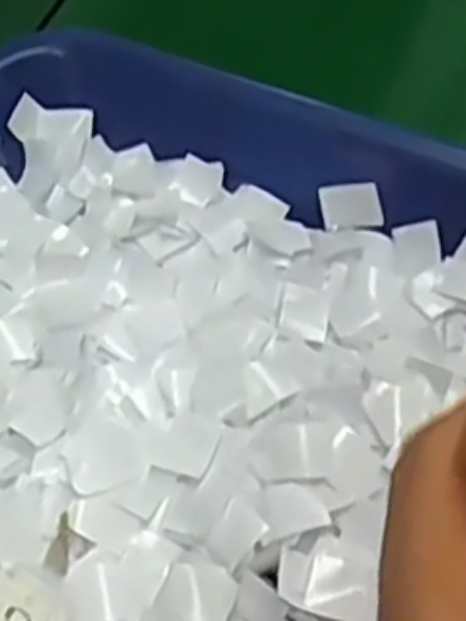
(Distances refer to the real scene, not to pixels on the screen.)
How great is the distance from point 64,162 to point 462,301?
0.487 feet

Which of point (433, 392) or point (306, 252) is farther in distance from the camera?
point (306, 252)

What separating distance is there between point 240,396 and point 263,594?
5.5cm

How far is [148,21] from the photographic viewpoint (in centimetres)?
96.7

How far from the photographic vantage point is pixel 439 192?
32.5 cm

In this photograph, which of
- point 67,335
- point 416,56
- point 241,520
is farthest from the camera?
point 416,56

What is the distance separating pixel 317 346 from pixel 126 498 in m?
0.074

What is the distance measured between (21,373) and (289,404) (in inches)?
3.32

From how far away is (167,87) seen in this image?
1.146 feet

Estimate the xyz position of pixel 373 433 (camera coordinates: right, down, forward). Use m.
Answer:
(0.040, 0.035, 0.289)

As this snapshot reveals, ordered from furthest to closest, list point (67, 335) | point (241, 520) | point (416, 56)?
1. point (416, 56)
2. point (67, 335)
3. point (241, 520)

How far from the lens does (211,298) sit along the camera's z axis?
1.053 feet

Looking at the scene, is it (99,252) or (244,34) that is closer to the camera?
(99,252)

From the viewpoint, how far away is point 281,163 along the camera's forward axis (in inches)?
13.47

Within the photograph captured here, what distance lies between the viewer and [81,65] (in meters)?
0.354

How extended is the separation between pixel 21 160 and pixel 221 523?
0.515 ft

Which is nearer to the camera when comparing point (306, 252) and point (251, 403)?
point (251, 403)

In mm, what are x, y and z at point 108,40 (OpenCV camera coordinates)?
(-45, -97, 350)

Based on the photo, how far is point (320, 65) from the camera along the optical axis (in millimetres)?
944

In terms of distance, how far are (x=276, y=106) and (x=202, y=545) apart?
0.488 feet

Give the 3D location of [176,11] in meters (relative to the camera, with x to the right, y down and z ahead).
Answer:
(-0.055, -0.291, 0.948)

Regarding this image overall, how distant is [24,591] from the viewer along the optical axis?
0.903 feet

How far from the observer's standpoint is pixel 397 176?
328 millimetres
